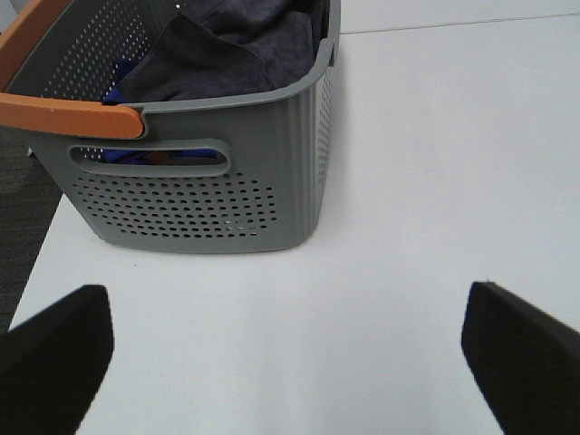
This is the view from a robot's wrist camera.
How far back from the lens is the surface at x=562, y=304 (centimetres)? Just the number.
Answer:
37.4
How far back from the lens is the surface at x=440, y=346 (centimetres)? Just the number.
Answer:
35.9
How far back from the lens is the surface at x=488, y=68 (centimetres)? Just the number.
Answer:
60.1
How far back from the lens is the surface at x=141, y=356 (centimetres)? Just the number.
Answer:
37.5
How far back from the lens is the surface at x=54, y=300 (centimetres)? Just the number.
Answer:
41.9
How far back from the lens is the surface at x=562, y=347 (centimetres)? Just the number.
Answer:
8.5
